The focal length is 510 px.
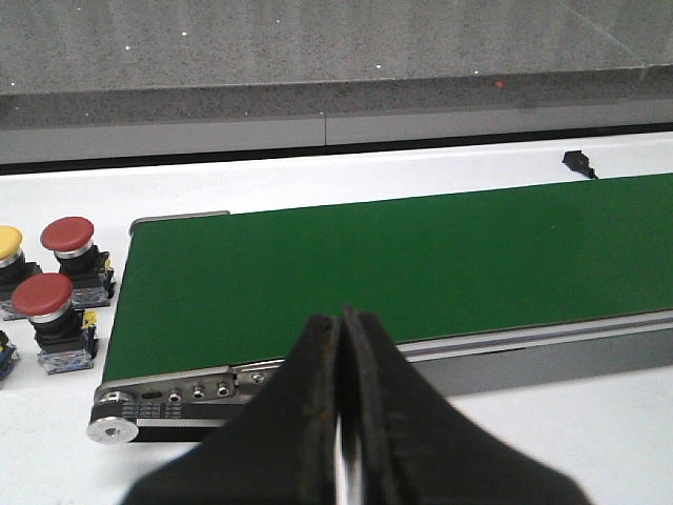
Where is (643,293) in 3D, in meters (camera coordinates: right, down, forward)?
(0.216, 0.045, 0.368)

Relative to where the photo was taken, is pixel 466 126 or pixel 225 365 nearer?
pixel 225 365

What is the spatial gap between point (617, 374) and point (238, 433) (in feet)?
1.334

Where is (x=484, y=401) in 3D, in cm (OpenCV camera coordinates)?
(10.7, 12.6, 37.9)

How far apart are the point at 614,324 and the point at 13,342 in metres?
0.450

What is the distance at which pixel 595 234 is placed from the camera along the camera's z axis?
0.415 m

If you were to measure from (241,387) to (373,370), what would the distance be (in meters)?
0.255

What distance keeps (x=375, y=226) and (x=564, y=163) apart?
313mm

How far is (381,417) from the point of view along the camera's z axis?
0.074 metres

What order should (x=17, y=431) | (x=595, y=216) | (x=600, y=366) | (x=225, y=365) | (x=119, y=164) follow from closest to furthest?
1. (x=225, y=365)
2. (x=17, y=431)
3. (x=600, y=366)
4. (x=595, y=216)
5. (x=119, y=164)

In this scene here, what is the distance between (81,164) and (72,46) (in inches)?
5.71

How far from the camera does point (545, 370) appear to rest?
39.9cm

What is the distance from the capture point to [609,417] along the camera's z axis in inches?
14.56

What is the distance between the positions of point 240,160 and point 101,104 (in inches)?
6.17

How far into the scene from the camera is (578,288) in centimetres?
37.1

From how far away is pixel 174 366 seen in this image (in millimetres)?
318

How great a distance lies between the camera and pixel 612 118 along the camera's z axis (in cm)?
65.9

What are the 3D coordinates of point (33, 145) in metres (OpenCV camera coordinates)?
(-0.335, -0.092, 0.573)

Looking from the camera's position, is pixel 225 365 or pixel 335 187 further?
pixel 335 187

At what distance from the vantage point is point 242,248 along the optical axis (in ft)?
1.312

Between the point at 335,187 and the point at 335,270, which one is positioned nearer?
the point at 335,270

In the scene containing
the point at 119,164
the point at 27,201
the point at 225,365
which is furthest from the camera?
the point at 119,164

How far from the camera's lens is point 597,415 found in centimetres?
37.1
